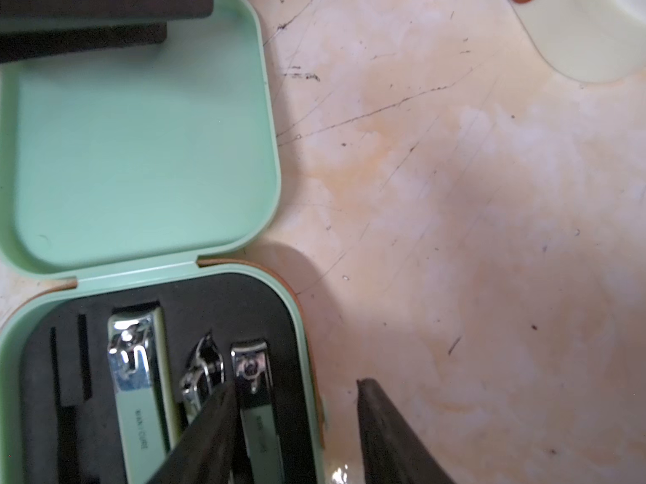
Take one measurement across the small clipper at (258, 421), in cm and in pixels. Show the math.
Physical size: about 1.1 cm
Opposite edges: (242, 424), (274, 420)
Size in the image = sqrt((274 - 242)^2 + (424 - 420)^2) = 32 px
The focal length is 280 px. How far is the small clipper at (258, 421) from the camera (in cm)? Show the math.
Depth = focal length * physical size / size in the image = 280 * 1.1 / 32 = 9.6 cm
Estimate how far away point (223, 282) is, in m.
0.103
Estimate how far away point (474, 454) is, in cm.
11.1
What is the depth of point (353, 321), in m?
0.116
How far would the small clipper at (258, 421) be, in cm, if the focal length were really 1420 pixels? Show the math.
Depth = focal length * physical size / size in the image = 1420 * 1.1 / 32 = 48.8 cm
